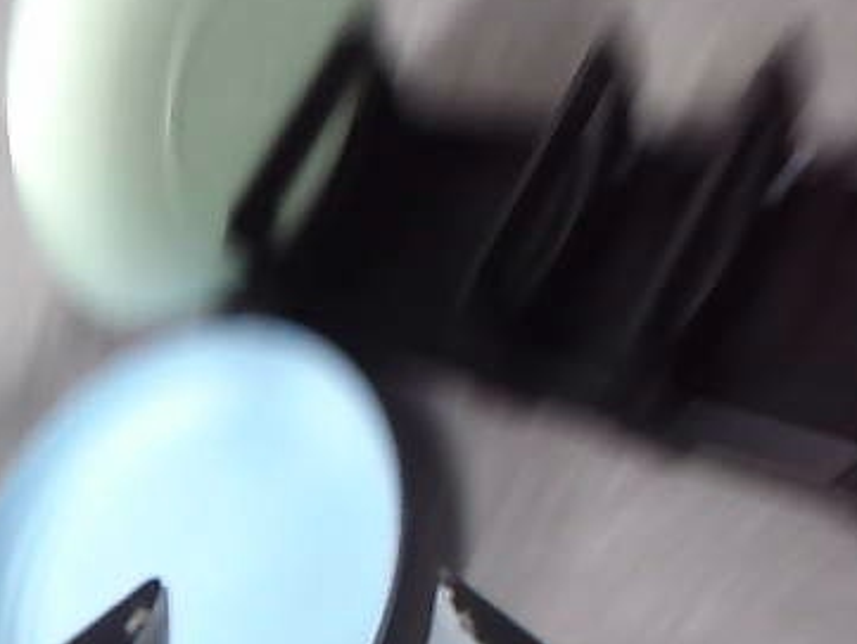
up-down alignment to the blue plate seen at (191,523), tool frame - Down 5 in.
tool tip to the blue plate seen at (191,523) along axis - 11 in.
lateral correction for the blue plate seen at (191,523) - Left.
